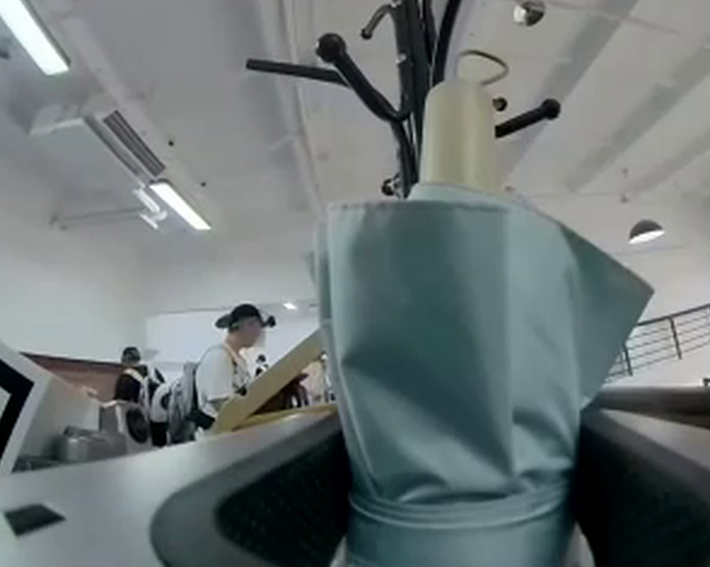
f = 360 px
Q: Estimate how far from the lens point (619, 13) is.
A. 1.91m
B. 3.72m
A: A.
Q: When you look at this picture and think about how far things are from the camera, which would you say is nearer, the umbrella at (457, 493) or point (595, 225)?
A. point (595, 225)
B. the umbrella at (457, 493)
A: B.
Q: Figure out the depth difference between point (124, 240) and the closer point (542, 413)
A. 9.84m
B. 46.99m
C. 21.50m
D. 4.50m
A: D.
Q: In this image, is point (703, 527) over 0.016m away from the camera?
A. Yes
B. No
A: A.
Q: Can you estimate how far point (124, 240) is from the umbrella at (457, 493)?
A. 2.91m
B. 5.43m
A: B.
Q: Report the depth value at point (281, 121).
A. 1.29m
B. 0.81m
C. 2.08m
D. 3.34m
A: D.
